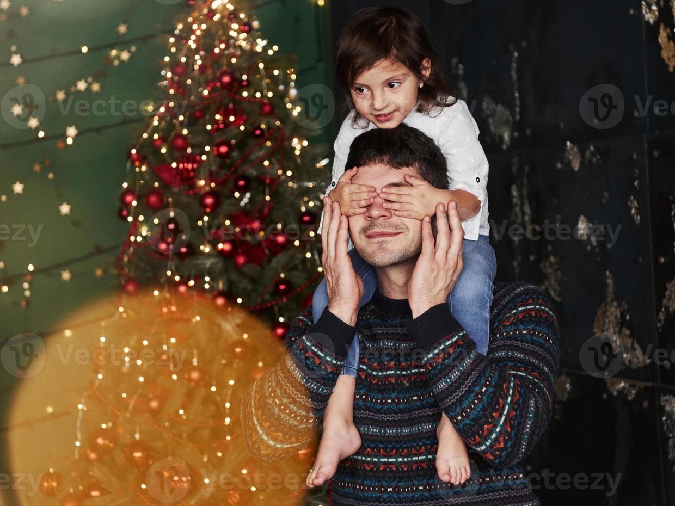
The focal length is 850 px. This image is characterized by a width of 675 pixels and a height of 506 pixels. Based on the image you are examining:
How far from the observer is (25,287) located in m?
5.02

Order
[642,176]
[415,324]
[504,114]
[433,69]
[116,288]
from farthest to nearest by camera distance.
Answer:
[116,288]
[504,114]
[642,176]
[433,69]
[415,324]

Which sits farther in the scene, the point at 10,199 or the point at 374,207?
the point at 10,199

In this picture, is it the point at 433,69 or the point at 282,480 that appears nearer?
the point at 433,69

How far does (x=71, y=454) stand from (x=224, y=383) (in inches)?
66.6

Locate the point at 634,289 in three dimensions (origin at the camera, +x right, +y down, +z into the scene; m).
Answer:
(0.96, 0.12, 2.73)

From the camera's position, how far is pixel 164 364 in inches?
146

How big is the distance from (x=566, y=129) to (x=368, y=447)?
5.68 ft

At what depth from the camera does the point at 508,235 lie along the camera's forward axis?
11.5ft

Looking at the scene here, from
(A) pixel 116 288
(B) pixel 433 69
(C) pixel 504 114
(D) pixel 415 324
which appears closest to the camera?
(D) pixel 415 324

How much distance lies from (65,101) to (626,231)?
355cm

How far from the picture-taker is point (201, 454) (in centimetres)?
363

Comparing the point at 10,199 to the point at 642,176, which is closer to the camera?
the point at 642,176

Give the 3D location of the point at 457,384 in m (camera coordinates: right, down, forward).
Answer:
(0.24, 0.26, 1.67)

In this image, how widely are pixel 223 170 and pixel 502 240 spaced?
1.29m

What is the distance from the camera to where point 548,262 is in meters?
3.22

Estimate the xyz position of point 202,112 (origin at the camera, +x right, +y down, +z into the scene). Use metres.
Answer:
(-0.62, -0.64, 3.88)

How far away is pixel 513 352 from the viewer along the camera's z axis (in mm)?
1832

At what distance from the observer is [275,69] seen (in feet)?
13.2

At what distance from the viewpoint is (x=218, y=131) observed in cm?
384

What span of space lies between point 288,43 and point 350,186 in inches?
159

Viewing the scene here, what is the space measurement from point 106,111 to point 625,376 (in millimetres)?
3562

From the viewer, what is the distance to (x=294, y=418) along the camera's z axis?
181 cm
